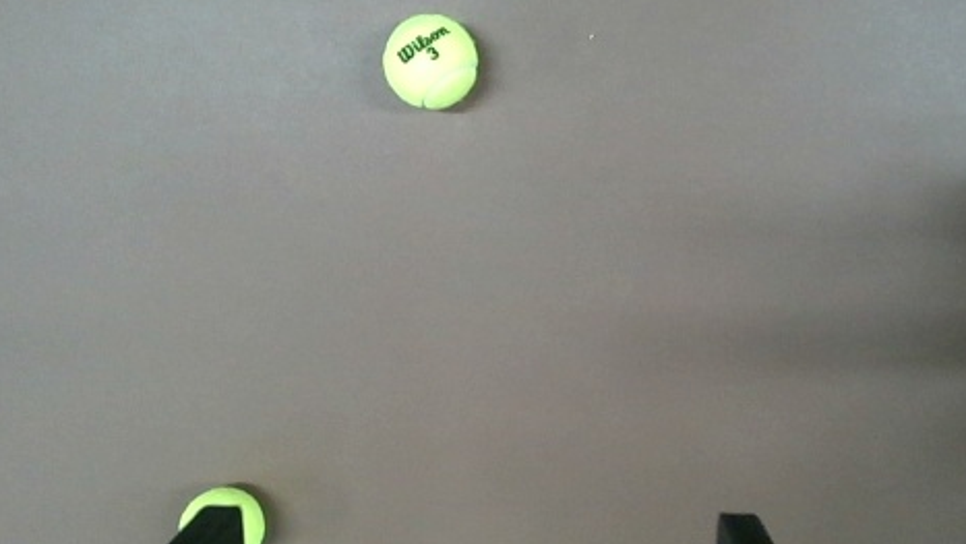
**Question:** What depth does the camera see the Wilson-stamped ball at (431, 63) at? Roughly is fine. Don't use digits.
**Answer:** Fifty-seven centimetres.

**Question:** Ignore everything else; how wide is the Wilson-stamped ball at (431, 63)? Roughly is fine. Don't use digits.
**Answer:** Seven centimetres.

